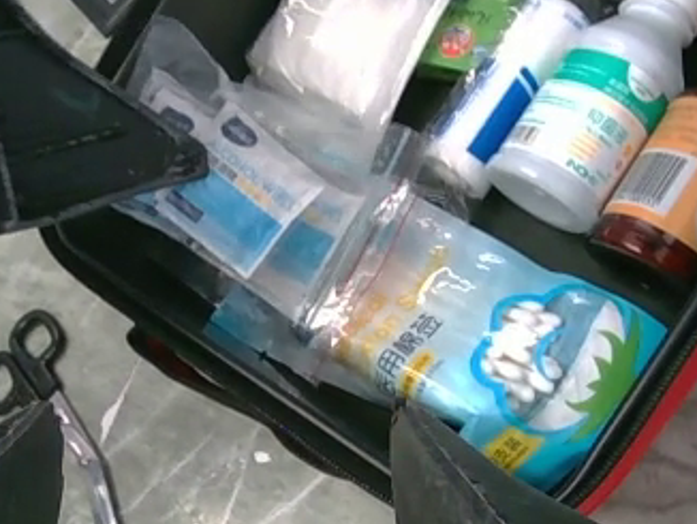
Quick check: how far is the surface at (458, 264) from the surface at (644, 255)? A rough figure will do.
About 0.07m.

Quick check: how far is the surface at (663, 388) from the surface at (253, 518)? A rough figure will do.
About 0.20m.

Quick check: how far is the surface at (687, 208) from the surface at (385, 232)? A rough figure will do.
About 0.12m.

Distance of the surface at (458, 264) from the lens? A rough figure will do.
About 0.35m.

please estimate depth for the surface at (644, 255)
A rough figure will do.
About 0.30m.

The surface at (663, 388) or the surface at (687, 208): which one is nearer the camera?
The surface at (663, 388).

